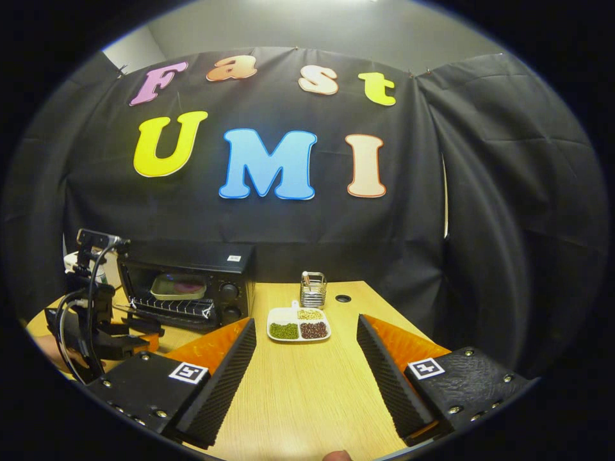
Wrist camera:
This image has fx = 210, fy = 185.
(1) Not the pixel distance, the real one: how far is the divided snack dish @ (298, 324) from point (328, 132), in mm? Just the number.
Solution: 717
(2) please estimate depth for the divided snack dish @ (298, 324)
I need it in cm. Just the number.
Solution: 45.0
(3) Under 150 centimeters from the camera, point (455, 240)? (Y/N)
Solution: Y.
